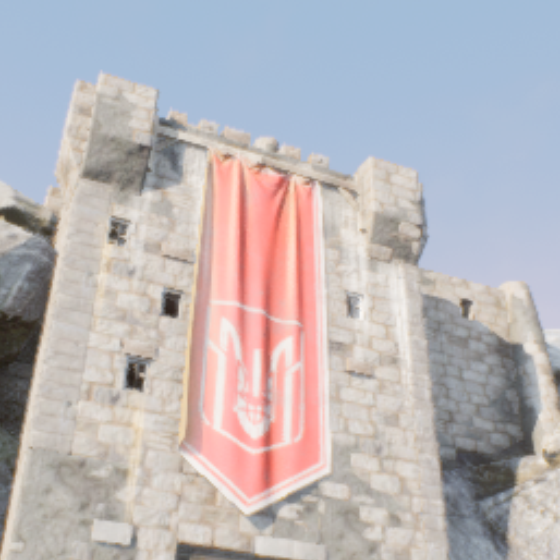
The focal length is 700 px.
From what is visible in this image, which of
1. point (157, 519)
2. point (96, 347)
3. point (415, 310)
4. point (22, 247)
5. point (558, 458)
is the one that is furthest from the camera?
point (558, 458)

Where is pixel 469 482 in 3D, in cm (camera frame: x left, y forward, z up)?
(-507, 1972, -562)

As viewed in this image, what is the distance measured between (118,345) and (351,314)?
6.10 m

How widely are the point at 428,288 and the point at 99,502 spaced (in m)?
14.0

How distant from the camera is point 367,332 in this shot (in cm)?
1720

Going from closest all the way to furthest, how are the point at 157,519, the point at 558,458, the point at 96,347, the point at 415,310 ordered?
the point at 157,519 < the point at 96,347 < the point at 415,310 < the point at 558,458

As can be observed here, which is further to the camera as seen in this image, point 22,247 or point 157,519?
point 22,247

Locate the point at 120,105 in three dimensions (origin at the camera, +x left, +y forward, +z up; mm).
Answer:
(3905, 16682, 4167)

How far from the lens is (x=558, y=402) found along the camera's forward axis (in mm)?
22355

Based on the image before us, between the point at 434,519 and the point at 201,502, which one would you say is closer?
the point at 201,502

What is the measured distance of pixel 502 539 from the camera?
58.7 feet

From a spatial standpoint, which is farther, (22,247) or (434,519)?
(22,247)

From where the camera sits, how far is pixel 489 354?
22964 millimetres

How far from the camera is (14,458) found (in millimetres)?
13815

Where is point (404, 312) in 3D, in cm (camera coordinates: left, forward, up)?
(-298, 1800, -87)

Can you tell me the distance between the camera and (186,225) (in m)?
16.4

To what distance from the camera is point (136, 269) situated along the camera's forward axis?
49.9ft

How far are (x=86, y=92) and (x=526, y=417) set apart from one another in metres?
15.8

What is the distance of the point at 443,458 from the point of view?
2014cm

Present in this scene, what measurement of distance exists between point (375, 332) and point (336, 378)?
6.00 ft

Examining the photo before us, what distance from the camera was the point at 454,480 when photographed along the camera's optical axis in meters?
19.7

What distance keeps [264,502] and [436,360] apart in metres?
9.81

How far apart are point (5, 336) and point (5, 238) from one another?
8.18 feet
